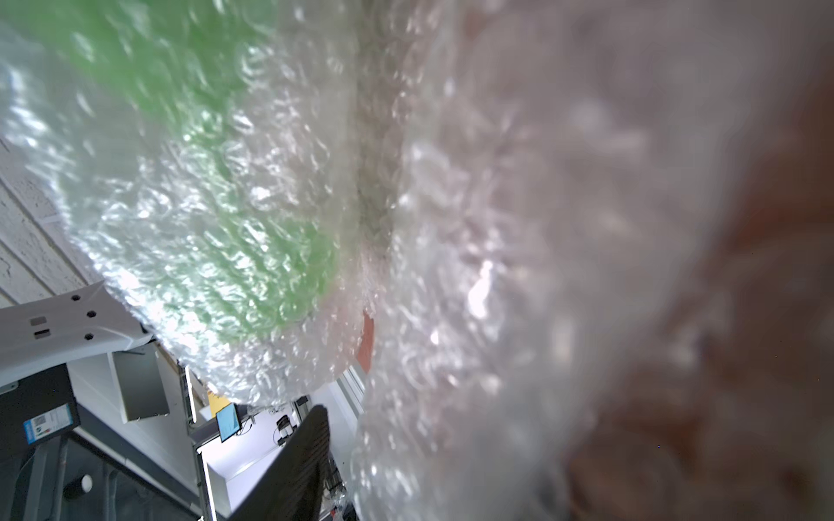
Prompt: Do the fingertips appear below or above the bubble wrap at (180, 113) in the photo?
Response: below

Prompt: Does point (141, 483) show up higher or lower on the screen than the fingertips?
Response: lower

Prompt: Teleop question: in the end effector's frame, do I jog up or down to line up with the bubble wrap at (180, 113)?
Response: up

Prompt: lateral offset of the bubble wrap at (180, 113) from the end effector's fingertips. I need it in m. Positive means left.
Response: 0.055

